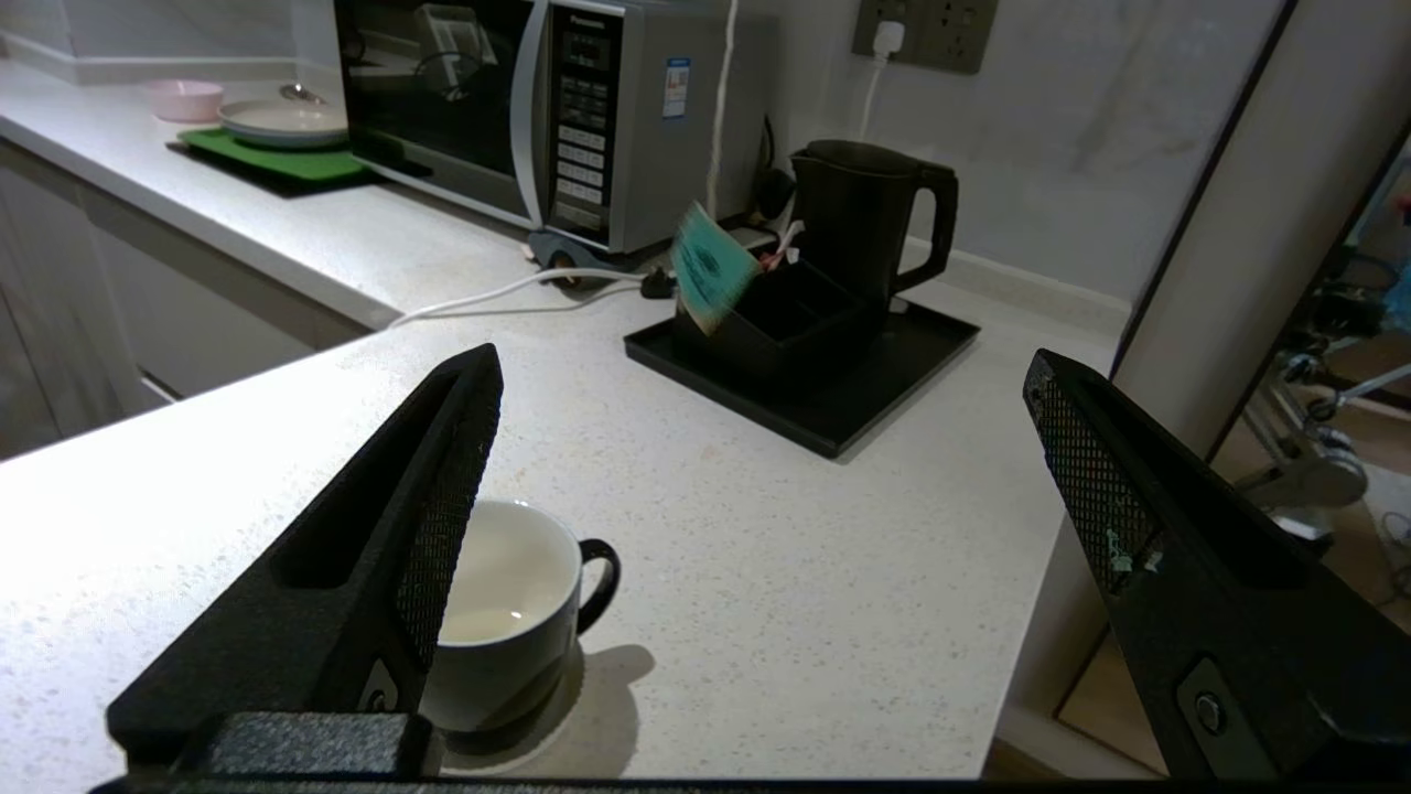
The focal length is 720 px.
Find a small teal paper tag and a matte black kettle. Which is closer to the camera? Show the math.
Small teal paper tag: pixel (722, 282), depth ≈ 60.2 cm
Matte black kettle: pixel (860, 180), depth ≈ 71.4 cm
Depths: 60.2 < 71.4
Closer to the camera: small teal paper tag
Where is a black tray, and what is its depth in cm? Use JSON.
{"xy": [825, 417], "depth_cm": 63.8}
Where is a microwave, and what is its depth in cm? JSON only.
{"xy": [531, 103], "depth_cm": 78.9}
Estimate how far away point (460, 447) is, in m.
0.110
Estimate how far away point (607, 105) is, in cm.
76.4
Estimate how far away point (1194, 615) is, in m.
0.086
